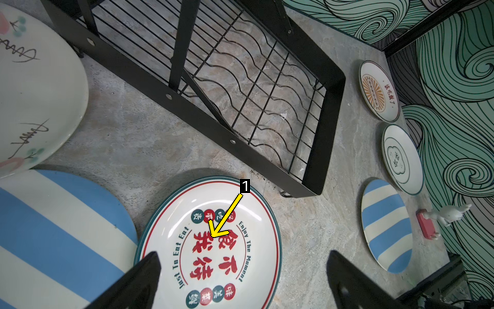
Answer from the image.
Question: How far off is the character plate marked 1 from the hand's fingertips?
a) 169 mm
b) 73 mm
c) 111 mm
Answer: a

